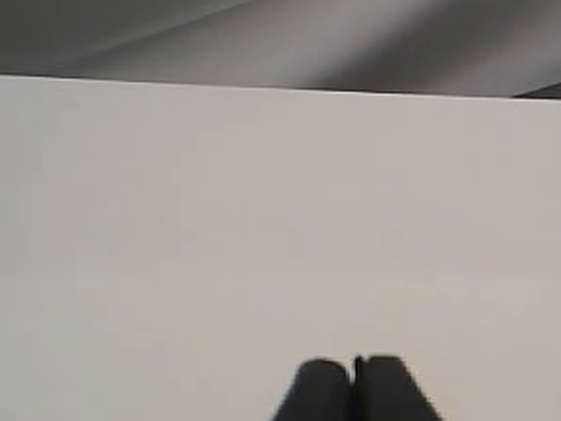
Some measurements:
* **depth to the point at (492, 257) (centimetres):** 50.3
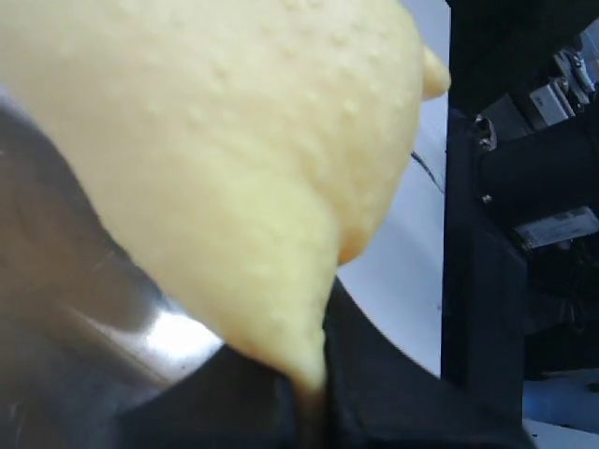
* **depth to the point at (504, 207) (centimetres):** 40.7
